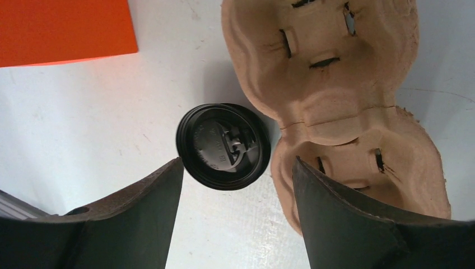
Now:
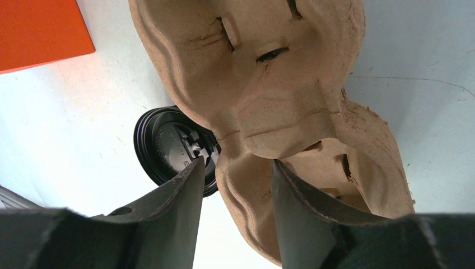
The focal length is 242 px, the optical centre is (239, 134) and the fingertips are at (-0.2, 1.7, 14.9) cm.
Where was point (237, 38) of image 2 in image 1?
[296, 48]
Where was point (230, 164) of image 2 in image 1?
[287, 150]
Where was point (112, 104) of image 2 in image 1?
[145, 102]
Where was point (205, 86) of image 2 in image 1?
[271, 83]
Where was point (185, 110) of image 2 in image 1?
[255, 102]
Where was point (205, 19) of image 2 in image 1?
[272, 30]
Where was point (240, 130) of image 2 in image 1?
[301, 121]
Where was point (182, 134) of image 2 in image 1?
[224, 129]
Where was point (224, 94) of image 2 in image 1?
[284, 92]
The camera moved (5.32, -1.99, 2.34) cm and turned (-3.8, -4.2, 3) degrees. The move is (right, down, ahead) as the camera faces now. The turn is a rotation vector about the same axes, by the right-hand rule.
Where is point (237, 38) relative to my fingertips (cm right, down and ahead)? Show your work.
Same point in image 1: (296, 48)
Lens distortion: small
Corrected for the turn = (296, 48) rotated by (3.8, 4.2, -3) degrees = (312, 24)
Parallax in x = 312 - 237 = 75 px
Pixels from centre = 312 - 239 = 73 px
Depth = (focal length · move right - pixels from centre · move ahead) / parallax = (242 · 5.32 - 73 · 2.34) / 75 = (1287.44 - 170.82) / 75 = 1116.62 / 75 = 14.9 cm
Right of the camera = (x - centre x) · depth / focal length = (237 - 239) · 14.9 / 242 = -0.1 cm
Down from the camera = (y - centre y) · depth / focal length = (38 - 134) · 14.9 / 242 = -5.9 cm
From the fingertips = (right, down, depth) - fingertips = (-0.1, -5.9, 14.9) - (-0.2, 1.7, 14.9) = (0.1, -7.6, 0.0) cm
Would the fingertips close on that exact spot? no
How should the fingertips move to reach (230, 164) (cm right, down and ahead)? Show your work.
Same point in image 1: (287, 150)
Lens distortion: small
Corrected for the turn = (287, 150) rotated by (3.8, 4.2, -3) degrees = (306, 131)
Parallax in x = 306 - 230 = 76 px
Pixels from centre = 306 - 239 = 67 px
Depth = (focal length · move right - pixels from centre · move ahead) / parallax = (242 · 5.32 - 67 · 2.34) / 76 = (1287.44 - 156.78) / 76 = 1130.66 / 76 = 14.9 cm
Right of the camera = (x - centre x) · depth / focal length = (230 - 239) · 14.9 / 242 = -0.6 cm
Down from the camera = (y - centre y) · depth / focal length = (164 - 134) · 14.9 / 242 = 1.8 cm
From the fingertips = (right, down, depth) - fingertips = (-0.6, 1.8, 14.9) - (-0.2, 1.7, 14.9) = (-0.4, 0.1, 0.0) cm
Would the fingertips close on that exact spot? yes
